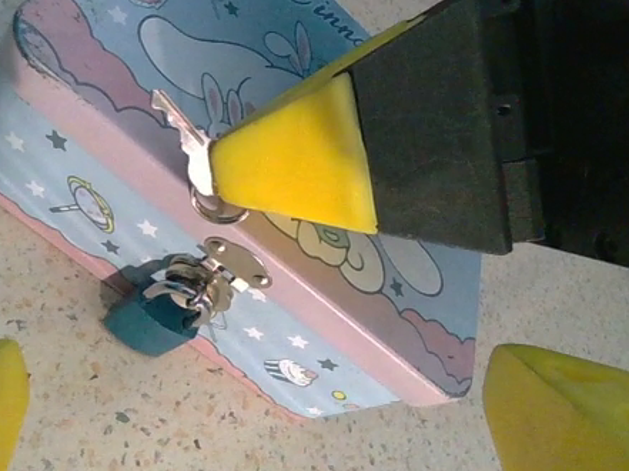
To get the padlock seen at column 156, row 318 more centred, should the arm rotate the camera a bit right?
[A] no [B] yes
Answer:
A
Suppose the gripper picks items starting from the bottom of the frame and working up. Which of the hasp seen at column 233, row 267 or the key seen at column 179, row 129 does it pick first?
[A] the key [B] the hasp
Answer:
B
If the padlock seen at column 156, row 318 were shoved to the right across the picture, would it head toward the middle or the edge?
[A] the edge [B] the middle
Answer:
B
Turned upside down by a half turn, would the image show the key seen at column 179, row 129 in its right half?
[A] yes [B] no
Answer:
A
